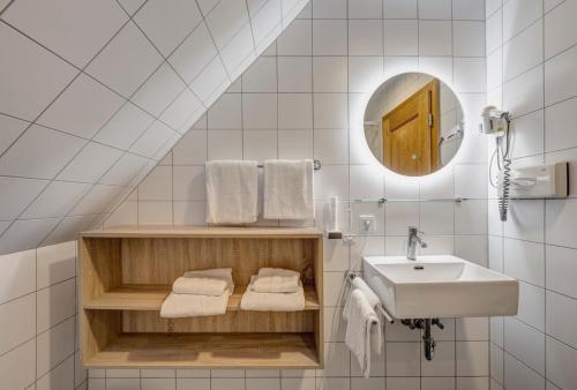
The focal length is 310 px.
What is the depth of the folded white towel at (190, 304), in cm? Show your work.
Endpoints: (161, 305), (227, 304)
Actual size: about 27.8 cm
Size in pixels = sqrt((227 - 161)^2 + (305 - 304)^2) = 66 px
Depth = focal length * actual size / size in pixels = 310 * 27.8 / 66 = 130.6 cm
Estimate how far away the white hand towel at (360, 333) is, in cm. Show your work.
Endpoints: (359, 289), (365, 377)
Actual size: about 35.8 cm
Size in pixels = sqrt((365 - 359)^2 + (377 - 289)^2) = 88 px
Depth = focal length * actual size / size in pixels = 310 * 35.8 / 88 = 126.1 cm
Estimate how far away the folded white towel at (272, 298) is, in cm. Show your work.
Endpoints: (241, 299), (304, 295)
Actual size: about 26.8 cm
Size in pixels = sqrt((304 - 241)^2 + (299 - 295)^2) = 63 px
Depth = focal length * actual size / size in pixels = 310 * 26.8 / 63 = 131.9 cm
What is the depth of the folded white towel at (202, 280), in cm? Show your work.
Endpoints: (172, 284), (233, 281)
Actual size: about 27.3 cm
Size in pixels = sqrt((233 - 172)^2 + (284 - 281)^2) = 61 px
Depth = focal length * actual size / size in pixels = 310 * 27.3 / 61 = 138.7 cm
